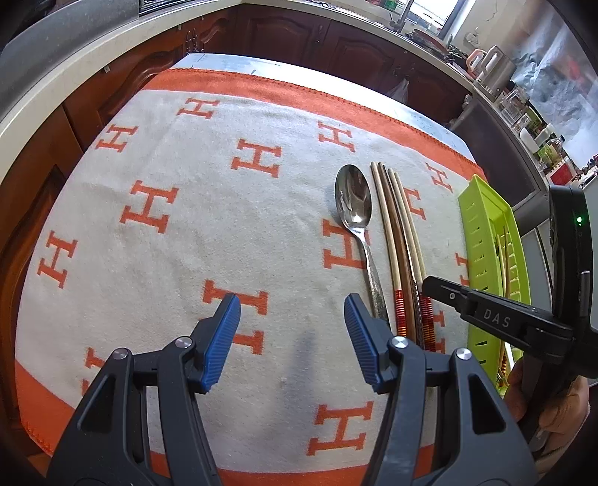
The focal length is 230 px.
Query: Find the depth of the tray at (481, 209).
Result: around 220 millimeters
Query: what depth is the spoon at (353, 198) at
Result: around 196 millimeters
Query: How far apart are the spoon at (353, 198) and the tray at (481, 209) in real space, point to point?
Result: around 191 millimeters
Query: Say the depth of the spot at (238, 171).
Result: around 202 millimeters
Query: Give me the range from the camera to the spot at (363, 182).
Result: around 202 millimeters
